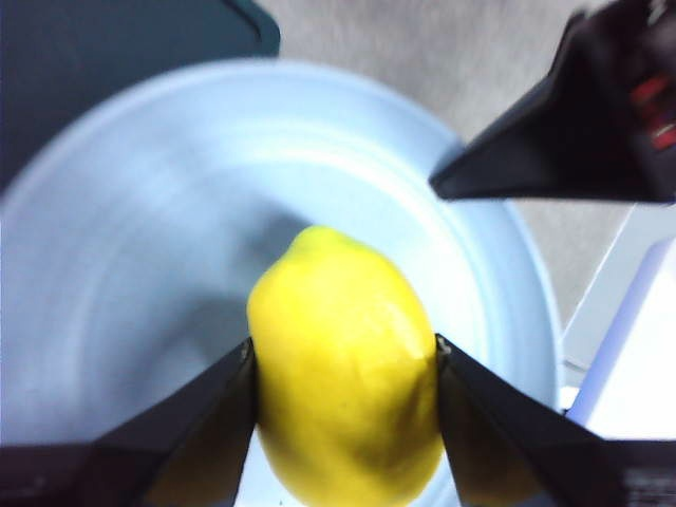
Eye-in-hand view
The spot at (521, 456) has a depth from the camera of 3.1 inches.
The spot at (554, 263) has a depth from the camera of 12.5 inches.
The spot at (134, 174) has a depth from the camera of 7.0 inches.
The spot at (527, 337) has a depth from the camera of 8.7 inches.
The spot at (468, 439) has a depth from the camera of 4.0 inches.
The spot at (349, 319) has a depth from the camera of 4.4 inches.
